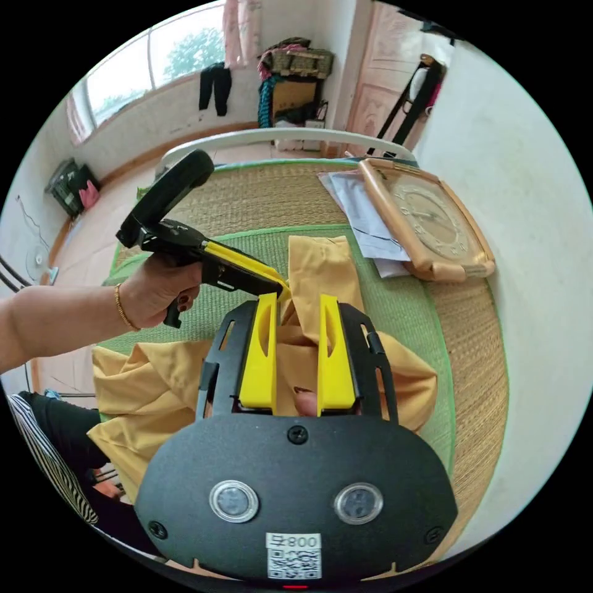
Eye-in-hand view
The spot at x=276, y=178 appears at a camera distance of 19.7 inches.
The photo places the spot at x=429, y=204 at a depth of 18.4 inches.
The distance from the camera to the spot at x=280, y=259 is 15.7 inches.
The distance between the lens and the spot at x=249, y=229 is 16.6 inches.
